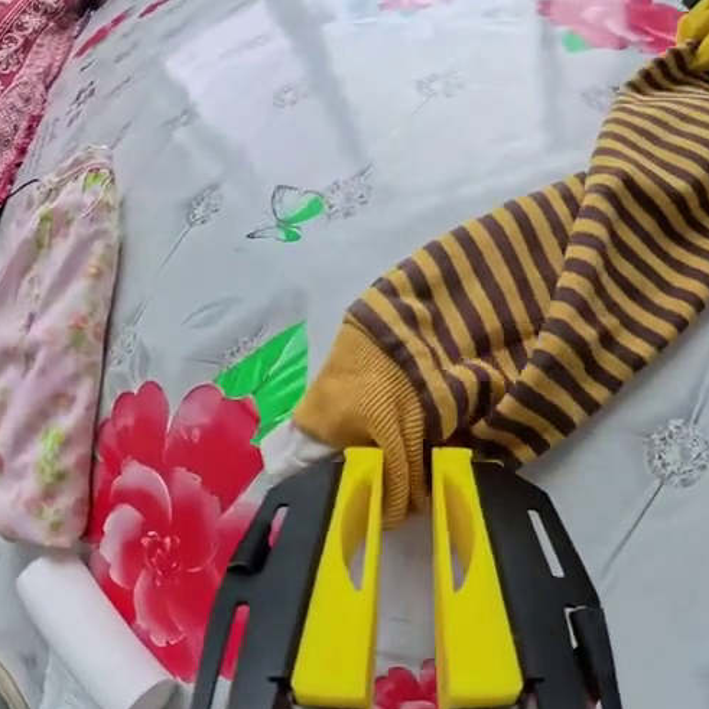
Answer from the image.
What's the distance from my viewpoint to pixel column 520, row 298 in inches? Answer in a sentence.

The camera's distance to pixel column 520, row 298 comes out to 6.4 inches.

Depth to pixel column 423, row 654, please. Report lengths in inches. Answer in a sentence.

The camera is separated from pixel column 423, row 654 by 5.8 inches.

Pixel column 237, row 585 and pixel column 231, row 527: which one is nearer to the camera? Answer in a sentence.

Checking pixel column 237, row 585 against pixel column 231, row 527, the one with less depth is pixel column 237, row 585.

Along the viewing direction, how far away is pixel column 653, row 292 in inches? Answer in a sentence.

Pixel column 653, row 292 is at a depth of 5.8 inches.

